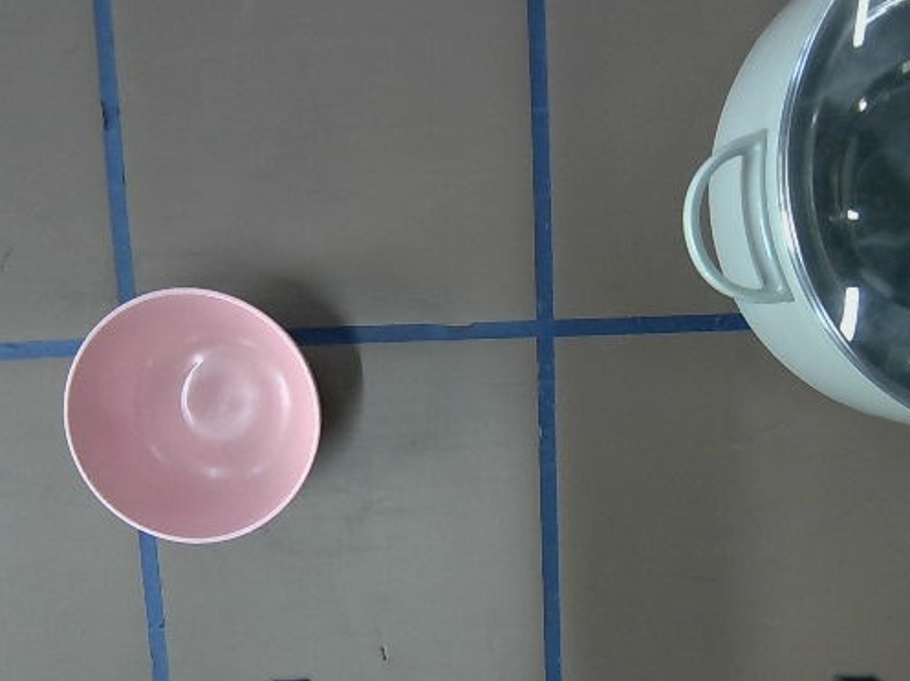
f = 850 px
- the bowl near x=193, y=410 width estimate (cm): 13.4
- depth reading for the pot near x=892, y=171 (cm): 40.3
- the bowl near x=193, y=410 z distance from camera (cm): 48.9
